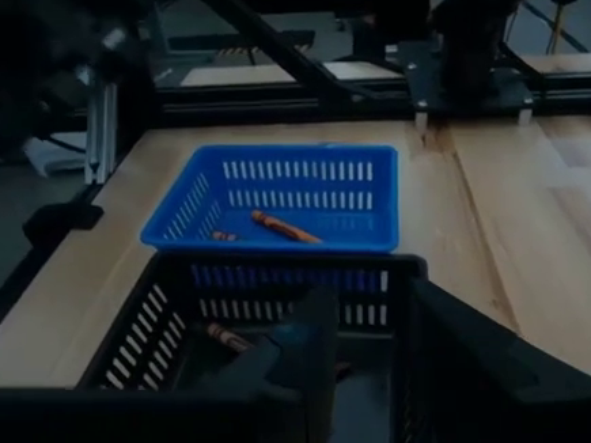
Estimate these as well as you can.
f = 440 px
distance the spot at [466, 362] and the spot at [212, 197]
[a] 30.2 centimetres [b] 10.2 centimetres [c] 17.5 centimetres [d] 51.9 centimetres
[a]
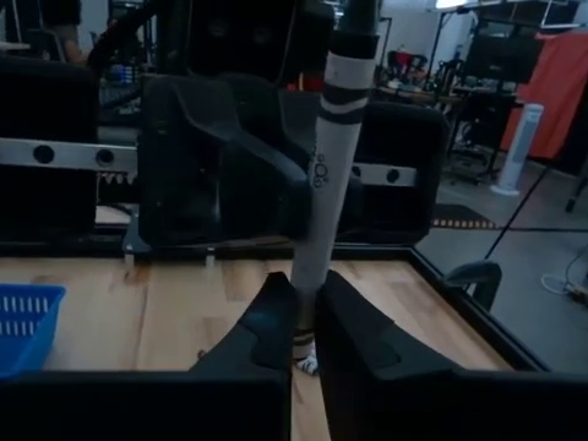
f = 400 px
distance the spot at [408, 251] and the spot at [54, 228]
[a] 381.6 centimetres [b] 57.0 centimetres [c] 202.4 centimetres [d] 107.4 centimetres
[b]
